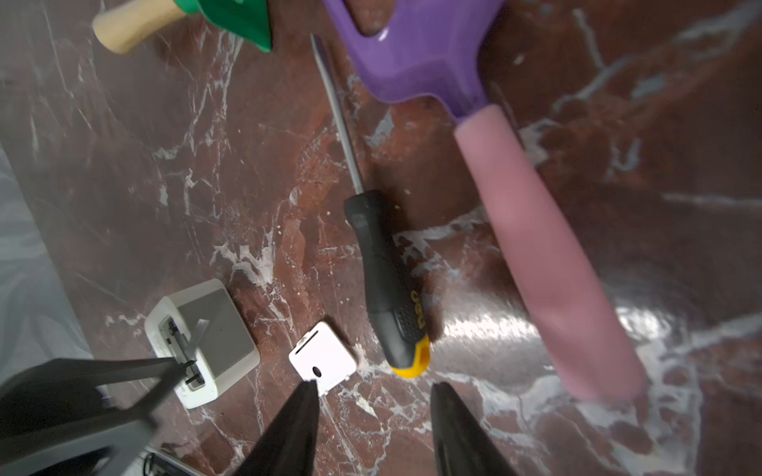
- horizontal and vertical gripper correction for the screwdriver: Right: 1 centimetre, then up: 1 centimetre.
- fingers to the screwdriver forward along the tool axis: 4 centimetres.
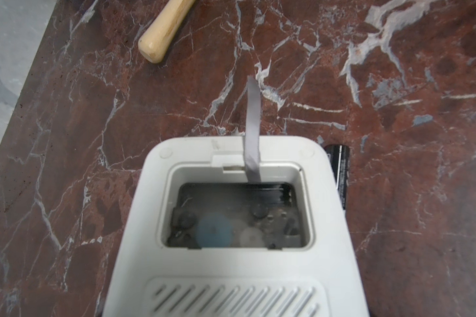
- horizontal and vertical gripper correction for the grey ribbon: Right: 1 centimetre, then up: 5 centimetres.
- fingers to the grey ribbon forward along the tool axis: 3 centimetres.
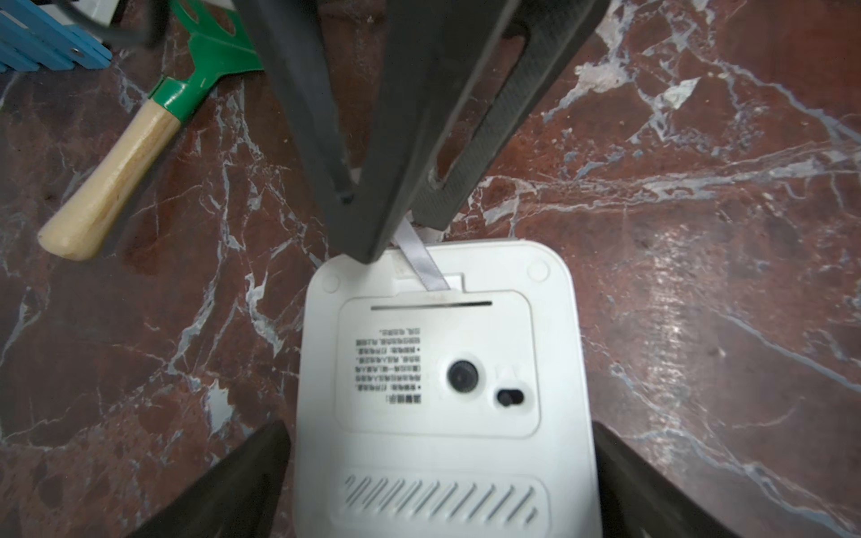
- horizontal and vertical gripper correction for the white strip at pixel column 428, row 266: Left: 0 centimetres, then up: 5 centimetres.
